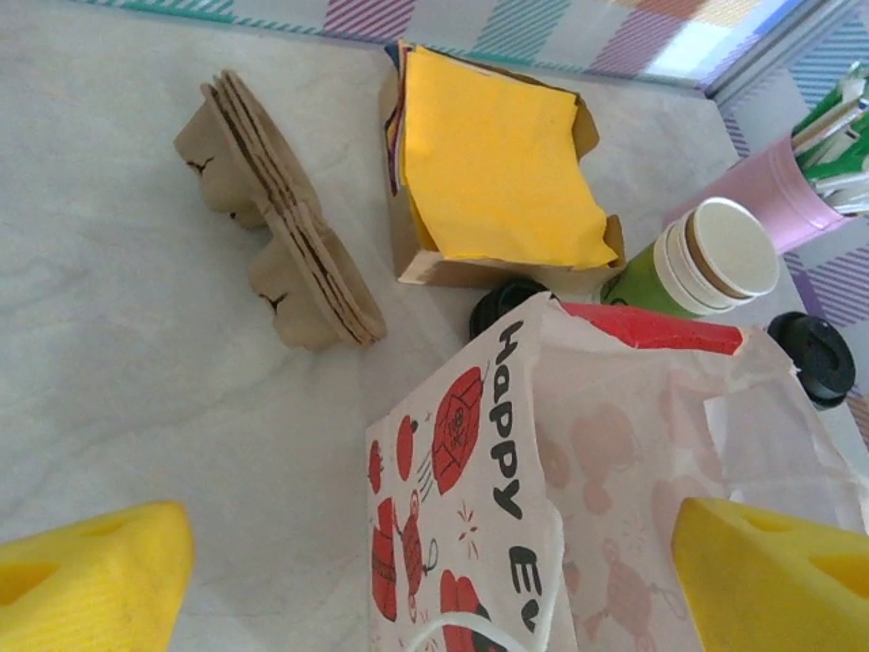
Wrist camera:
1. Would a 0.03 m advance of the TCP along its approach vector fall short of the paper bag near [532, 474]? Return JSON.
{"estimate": true}
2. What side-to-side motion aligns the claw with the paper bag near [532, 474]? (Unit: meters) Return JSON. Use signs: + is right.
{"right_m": 0.032}
